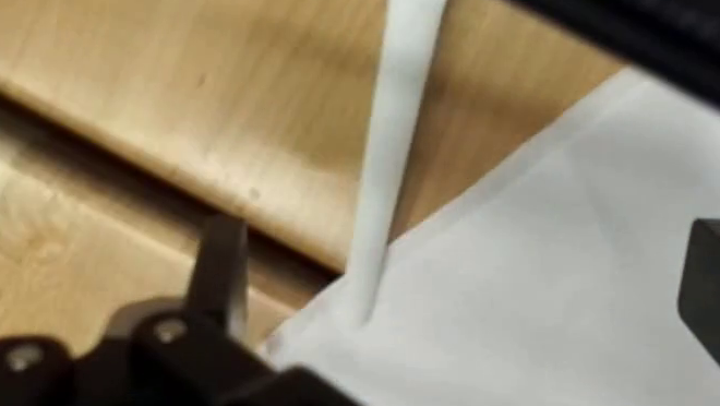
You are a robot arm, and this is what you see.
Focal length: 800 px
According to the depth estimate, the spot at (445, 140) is 20.4 centimeters from the camera.
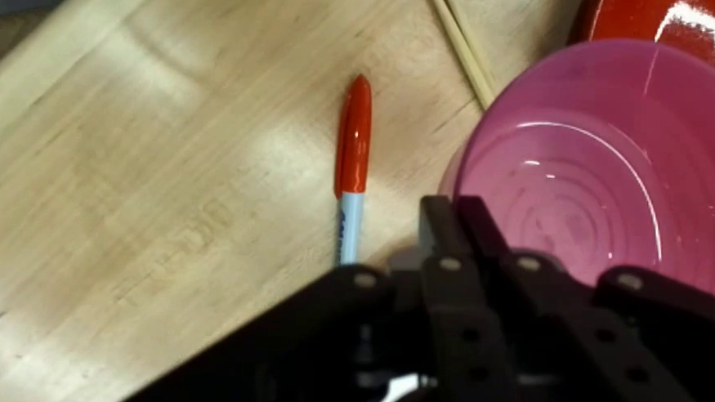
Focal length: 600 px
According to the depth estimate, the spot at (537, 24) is 28.3 centimeters from the camera.
